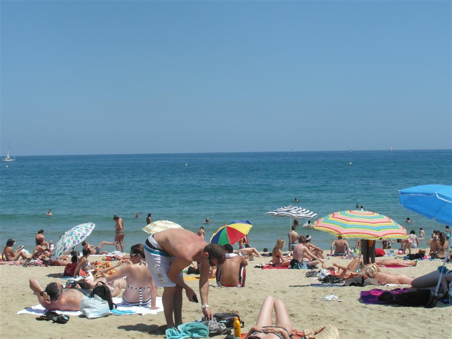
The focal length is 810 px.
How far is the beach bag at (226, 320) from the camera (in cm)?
865.0
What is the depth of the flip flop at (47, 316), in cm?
1060.0
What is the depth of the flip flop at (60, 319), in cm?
925.0
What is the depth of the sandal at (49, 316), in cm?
1060.0
